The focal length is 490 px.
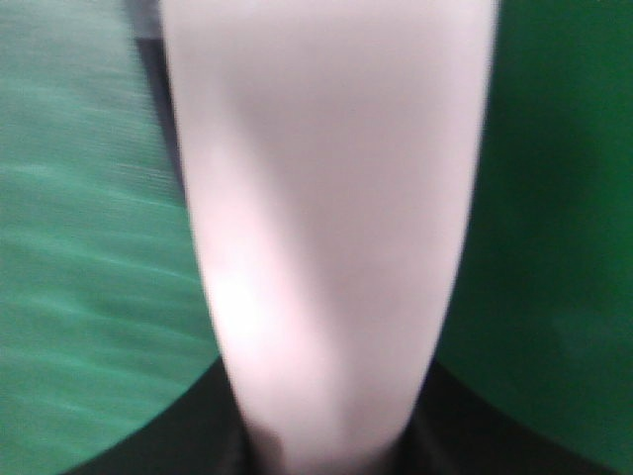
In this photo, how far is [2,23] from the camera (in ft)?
0.376

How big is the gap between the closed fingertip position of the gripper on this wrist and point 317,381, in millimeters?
37

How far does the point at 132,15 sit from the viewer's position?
0.113 m

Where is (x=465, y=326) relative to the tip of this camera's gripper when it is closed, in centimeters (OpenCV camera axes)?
(4.8, 0.4, 3.8)

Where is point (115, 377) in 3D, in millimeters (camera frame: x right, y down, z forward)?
(-65, 51, 160)

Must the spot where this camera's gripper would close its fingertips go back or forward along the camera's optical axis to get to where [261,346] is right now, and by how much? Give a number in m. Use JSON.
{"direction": "back", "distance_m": 0.036}

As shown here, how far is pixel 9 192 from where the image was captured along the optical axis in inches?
5.19

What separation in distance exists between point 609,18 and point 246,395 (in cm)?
12.0

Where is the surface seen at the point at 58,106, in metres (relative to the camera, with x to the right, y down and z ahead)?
(-0.064, -0.029, 0.123)

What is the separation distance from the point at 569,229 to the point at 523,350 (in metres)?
0.045

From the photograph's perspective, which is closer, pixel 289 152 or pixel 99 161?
pixel 289 152

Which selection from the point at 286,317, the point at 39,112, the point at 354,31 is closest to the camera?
the point at 354,31

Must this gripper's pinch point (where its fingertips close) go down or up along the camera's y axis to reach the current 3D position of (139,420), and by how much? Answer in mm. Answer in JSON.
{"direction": "down", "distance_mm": 38}

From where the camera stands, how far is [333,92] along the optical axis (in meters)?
0.060

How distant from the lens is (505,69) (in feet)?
0.405

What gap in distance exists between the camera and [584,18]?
120 mm

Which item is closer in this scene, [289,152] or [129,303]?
[289,152]

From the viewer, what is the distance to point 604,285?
0.496 feet

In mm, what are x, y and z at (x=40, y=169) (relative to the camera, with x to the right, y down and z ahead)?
(-73, -14, 130)

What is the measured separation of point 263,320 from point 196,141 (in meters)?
0.028

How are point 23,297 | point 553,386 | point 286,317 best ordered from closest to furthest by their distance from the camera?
point 286,317 < point 23,297 < point 553,386

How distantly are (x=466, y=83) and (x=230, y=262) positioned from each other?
4.4cm

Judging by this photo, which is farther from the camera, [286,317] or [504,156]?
[504,156]

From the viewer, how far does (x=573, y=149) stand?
5.26 inches

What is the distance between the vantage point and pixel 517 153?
0.436 ft

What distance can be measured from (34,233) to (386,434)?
116 mm
